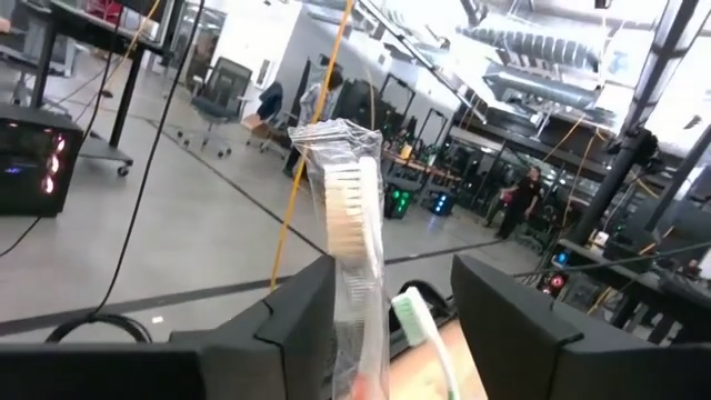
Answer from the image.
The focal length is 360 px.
is the green toothbrush located at (420, 325) on the gripper's right side
True or false? -> true
Forward distance along the gripper's pointing direction, fingertips to the green toothbrush located at (420, 325) (centimetres)? Just the number. -> 5.6
What is the vertical displacement of the green toothbrush located at (420, 325) from the gripper axis in the gripper frame (centimetres)? -> down: 6.6
